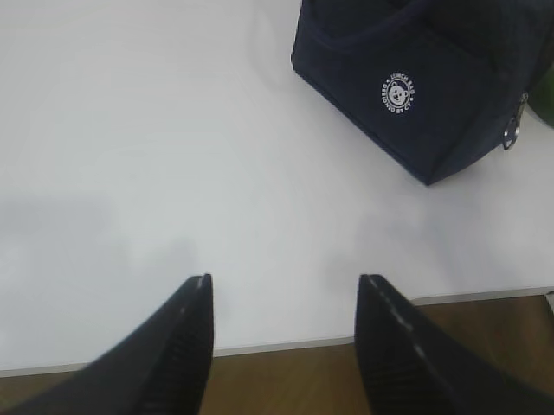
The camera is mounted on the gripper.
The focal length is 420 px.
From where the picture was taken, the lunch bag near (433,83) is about 30.9 cm away.
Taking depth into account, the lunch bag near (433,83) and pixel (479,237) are 13.0 cm apart.
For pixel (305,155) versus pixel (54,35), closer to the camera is pixel (305,155).
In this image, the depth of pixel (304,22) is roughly 38.3 cm.
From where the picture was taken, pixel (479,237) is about 34.5 cm away.
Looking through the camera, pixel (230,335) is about 28.5 cm away.
